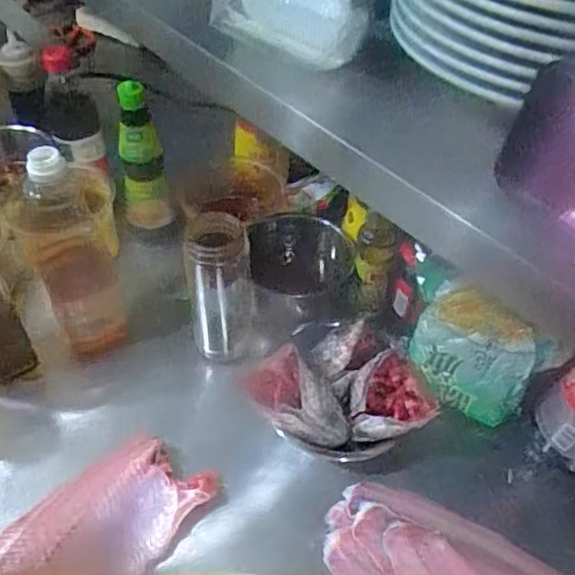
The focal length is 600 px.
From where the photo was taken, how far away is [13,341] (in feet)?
2.085

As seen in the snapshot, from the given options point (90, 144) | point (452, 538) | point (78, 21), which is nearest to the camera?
point (452, 538)

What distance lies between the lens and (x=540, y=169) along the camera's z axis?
0.360 meters

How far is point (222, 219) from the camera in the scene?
1.974ft

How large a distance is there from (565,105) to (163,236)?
1.913 feet

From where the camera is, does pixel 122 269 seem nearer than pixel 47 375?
No

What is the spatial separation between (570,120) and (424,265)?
0.289 metres

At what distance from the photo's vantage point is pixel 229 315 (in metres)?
0.663

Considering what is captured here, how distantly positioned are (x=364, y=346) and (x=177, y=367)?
21.8 centimetres

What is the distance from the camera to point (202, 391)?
69.5 centimetres

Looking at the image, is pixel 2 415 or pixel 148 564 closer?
pixel 148 564

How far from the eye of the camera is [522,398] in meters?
0.615

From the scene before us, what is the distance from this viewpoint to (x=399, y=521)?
552mm

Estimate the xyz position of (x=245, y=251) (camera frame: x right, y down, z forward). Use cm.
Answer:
(-4.2, -3.5, 59.8)

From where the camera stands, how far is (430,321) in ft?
2.028

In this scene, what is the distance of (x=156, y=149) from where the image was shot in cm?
74.4

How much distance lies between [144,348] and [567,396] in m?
0.456

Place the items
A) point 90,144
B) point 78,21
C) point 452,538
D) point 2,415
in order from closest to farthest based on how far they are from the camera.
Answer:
point 452,538 → point 2,415 → point 90,144 → point 78,21

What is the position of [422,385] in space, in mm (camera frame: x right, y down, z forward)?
(129, 94, 577)

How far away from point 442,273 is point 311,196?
0.296 m

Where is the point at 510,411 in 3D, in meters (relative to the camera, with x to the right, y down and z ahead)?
(0.232, 0.129, 0.627)

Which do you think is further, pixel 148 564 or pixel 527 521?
pixel 527 521

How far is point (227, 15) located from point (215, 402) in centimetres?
42.0
